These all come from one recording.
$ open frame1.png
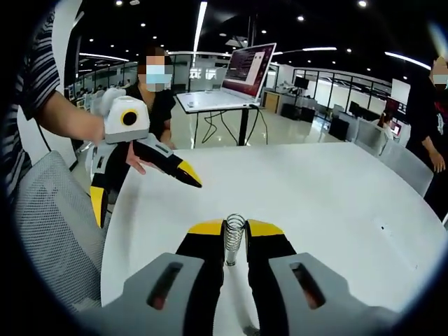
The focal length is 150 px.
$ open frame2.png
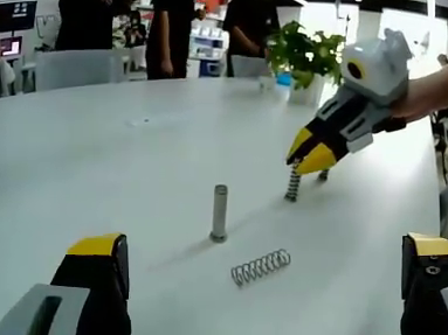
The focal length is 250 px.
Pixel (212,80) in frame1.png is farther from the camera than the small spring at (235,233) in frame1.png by 455.8 centimeters.
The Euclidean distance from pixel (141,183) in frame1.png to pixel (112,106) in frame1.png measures 23.0 centimeters.
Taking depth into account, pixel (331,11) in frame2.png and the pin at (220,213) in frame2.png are 544.6 centimeters apart.
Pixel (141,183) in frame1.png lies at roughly 32.7 centimeters from the camera.
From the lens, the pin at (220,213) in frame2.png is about 21.8 centimeters away.
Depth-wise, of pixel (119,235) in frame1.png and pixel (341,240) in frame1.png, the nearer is pixel (119,235) in frame1.png.
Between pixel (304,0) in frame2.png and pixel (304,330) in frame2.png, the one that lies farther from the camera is pixel (304,0) in frame2.png.
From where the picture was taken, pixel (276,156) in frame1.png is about 54.5 centimeters away.
